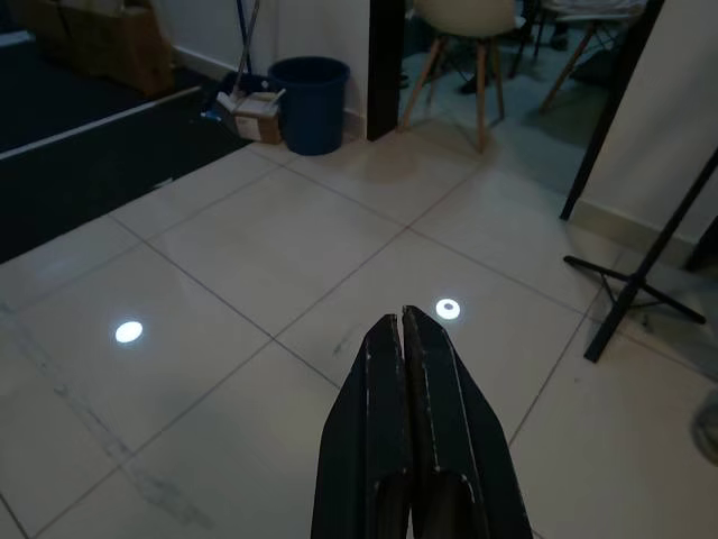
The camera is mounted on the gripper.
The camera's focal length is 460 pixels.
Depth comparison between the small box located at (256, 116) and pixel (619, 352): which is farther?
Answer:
Given the small box located at (256, 116) and pixel (619, 352), the farther one from the lens is the small box located at (256, 116).
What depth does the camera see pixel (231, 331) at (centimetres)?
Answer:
Measured from the camera, pixel (231, 331) is 105.7 cm away.
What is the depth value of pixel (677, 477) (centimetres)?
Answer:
Relative to the camera, pixel (677, 477) sits at a depth of 84.9 cm.
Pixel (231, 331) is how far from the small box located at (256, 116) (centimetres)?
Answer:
Measured point to point, the small box located at (256, 116) and pixel (231, 331) are 87.7 cm apart.
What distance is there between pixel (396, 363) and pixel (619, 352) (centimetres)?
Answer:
Taking depth into account, pixel (396, 363) and pixel (619, 352) are 113.8 cm apart.
